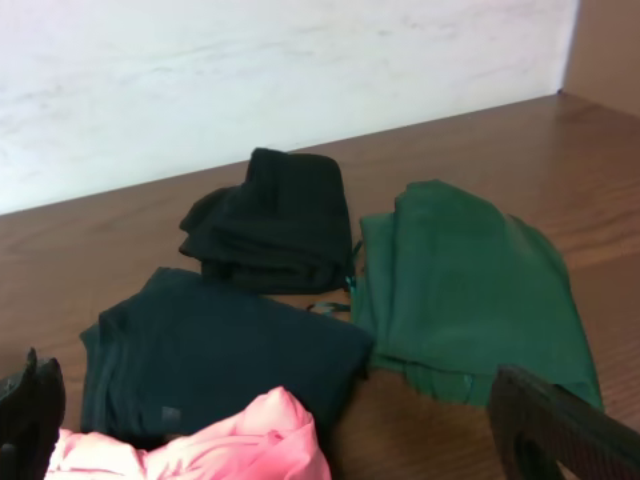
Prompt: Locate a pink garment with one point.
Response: column 206, row 447

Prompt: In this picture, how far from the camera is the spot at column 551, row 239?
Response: 15.7 inches

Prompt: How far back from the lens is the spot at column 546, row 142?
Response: 21.8 inches

